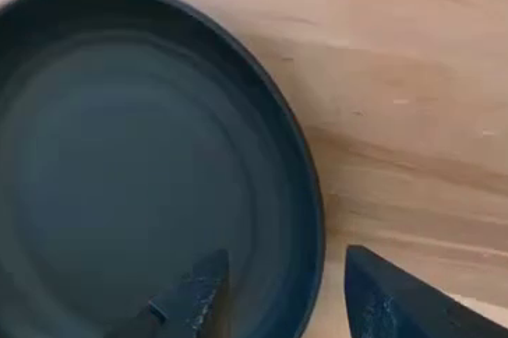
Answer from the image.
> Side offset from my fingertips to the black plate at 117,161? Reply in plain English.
The left-right offset of the black plate at 117,161 with respect to the end effector is 7.0 centimeters left.
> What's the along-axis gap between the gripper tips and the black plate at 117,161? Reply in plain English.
Only counting the approach direction, the black plate at 117,161 is forward of the fingertip plane by 10.4 centimeters.
